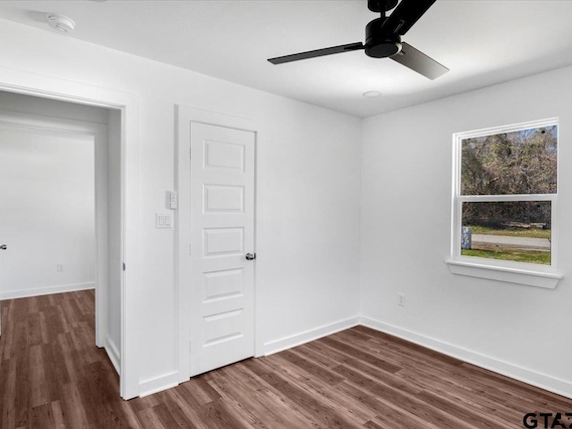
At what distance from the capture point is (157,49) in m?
2.31

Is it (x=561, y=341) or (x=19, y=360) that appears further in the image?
(x=19, y=360)

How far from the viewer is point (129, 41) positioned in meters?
2.21

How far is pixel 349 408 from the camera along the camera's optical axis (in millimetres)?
2361

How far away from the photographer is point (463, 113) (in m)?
3.10

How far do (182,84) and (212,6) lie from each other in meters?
0.93

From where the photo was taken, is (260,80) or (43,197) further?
(43,197)

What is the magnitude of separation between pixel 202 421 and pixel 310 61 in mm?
2570

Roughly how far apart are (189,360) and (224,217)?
1.18m

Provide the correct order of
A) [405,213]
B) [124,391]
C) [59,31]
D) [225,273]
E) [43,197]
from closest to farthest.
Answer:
[59,31] → [124,391] → [225,273] → [405,213] → [43,197]

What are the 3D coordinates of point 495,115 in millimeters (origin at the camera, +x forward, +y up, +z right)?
(2899, 852, 1791)

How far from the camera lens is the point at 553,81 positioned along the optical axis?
2583 mm

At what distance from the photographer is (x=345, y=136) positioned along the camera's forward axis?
3.83 meters

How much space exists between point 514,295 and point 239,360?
7.87ft

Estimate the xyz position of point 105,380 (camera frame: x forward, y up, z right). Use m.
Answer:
(2.72, -1.33, -1.45)

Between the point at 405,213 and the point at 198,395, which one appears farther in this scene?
the point at 405,213

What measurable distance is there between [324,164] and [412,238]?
121 centimetres

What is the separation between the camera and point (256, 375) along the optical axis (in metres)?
2.81

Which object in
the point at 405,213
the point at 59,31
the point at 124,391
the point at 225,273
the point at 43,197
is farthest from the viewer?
the point at 43,197

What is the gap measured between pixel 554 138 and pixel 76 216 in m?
6.31

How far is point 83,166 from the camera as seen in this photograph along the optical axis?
5.63 metres

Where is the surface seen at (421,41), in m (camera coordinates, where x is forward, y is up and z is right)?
(2.15, 1.10, 0.86)

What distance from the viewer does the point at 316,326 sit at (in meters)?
3.62
